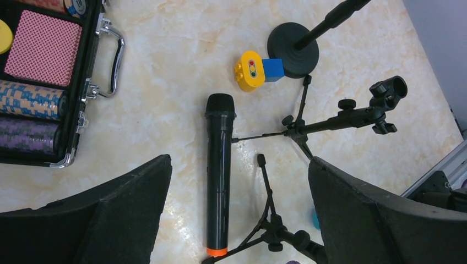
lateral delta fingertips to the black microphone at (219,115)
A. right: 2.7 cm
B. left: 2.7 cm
B. left: 2.7 cm

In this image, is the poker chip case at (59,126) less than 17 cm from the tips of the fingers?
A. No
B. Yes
A. No

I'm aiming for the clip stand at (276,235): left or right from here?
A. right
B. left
A. right

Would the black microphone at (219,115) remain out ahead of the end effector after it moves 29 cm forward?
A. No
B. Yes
A. No

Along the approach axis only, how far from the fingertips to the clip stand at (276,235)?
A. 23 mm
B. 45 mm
A. 23 mm

